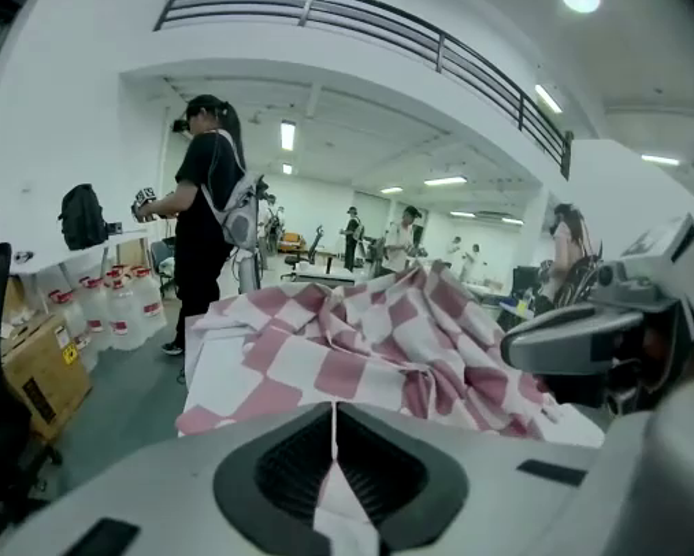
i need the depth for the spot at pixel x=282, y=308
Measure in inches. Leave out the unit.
16.8
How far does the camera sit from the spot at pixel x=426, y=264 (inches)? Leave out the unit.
19.0
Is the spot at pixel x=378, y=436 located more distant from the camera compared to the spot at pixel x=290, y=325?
no
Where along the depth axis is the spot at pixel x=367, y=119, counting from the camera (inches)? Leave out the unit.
106.4
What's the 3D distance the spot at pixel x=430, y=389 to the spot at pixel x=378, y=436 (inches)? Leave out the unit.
9.9
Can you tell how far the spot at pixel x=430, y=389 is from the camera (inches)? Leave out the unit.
10.6
